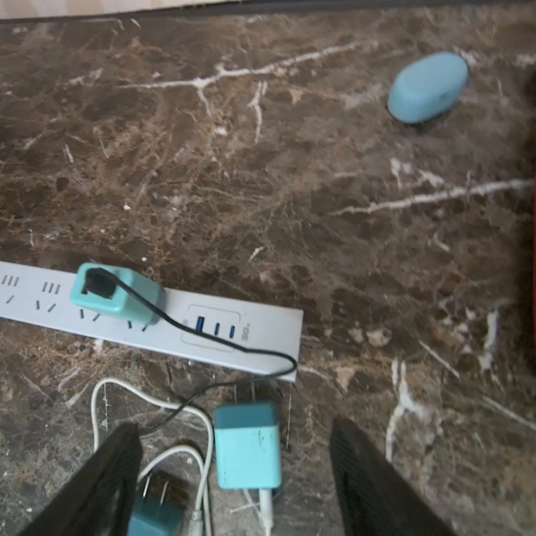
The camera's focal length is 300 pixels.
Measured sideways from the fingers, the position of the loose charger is 0.8 centimetres right.
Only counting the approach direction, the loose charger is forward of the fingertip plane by 6.0 centimetres.
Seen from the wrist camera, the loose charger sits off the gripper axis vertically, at 9.2 centimetres down.
